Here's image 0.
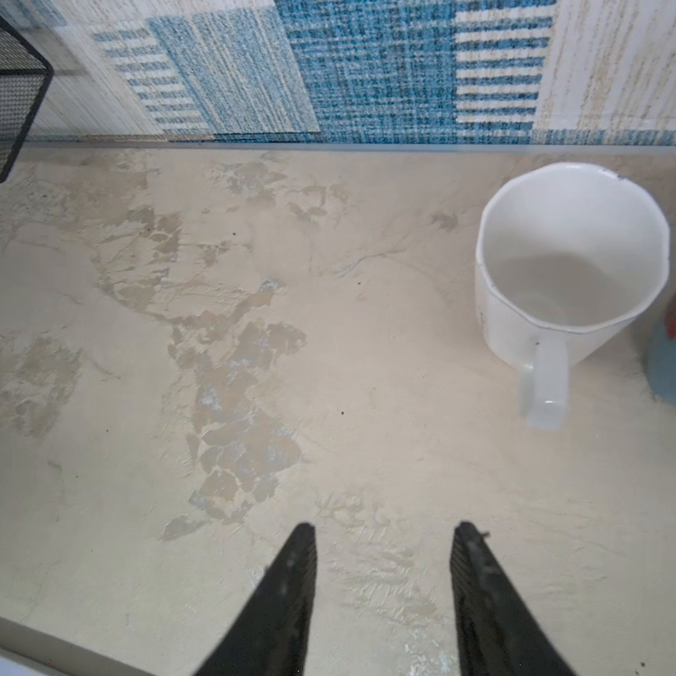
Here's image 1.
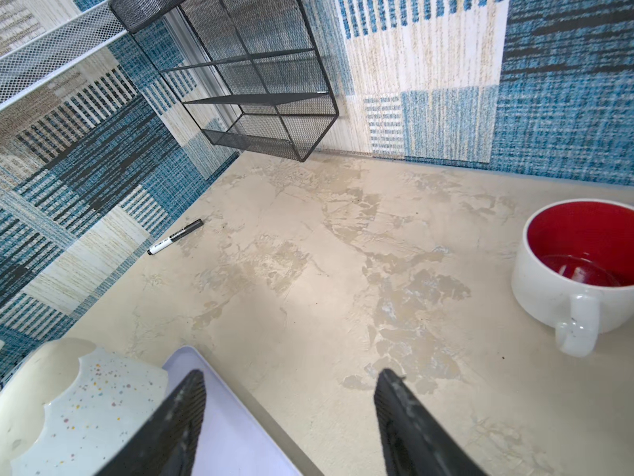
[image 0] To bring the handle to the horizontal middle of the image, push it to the left.
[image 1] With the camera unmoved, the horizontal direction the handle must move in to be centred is left.
